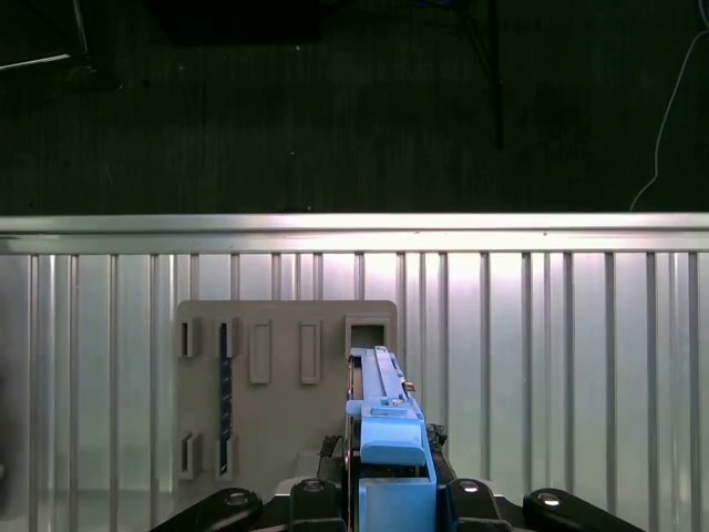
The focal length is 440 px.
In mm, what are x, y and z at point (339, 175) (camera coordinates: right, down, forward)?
(-42, -268, 1235)

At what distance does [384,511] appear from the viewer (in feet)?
0.374

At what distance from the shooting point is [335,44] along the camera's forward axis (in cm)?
124.0

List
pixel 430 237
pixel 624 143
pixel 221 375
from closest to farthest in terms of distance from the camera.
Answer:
pixel 221 375 < pixel 430 237 < pixel 624 143

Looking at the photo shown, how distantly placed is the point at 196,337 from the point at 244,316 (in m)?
0.046

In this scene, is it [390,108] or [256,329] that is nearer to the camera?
[256,329]

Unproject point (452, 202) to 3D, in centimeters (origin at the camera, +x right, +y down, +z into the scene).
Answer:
(27.5, -19.3, 123.1)

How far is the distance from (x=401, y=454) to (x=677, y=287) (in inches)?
16.35

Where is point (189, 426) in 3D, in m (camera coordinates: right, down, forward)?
(-0.155, 0.146, 0.410)

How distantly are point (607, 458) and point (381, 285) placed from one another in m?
0.270

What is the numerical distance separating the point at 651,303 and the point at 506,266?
14.2cm

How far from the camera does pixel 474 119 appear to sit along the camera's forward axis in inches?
48.43

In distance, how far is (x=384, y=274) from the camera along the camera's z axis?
0.417m

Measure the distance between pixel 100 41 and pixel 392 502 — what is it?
1.533 m

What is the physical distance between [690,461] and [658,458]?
3.0 centimetres

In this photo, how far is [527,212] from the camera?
1.229m

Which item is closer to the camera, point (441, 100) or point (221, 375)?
point (221, 375)

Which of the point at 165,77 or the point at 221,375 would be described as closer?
the point at 221,375

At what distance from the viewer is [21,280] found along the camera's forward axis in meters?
0.421

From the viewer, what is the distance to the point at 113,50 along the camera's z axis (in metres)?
1.246

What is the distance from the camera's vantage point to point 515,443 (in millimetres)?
413

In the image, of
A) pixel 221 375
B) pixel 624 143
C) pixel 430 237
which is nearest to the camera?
pixel 221 375

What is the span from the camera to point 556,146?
4.030 ft
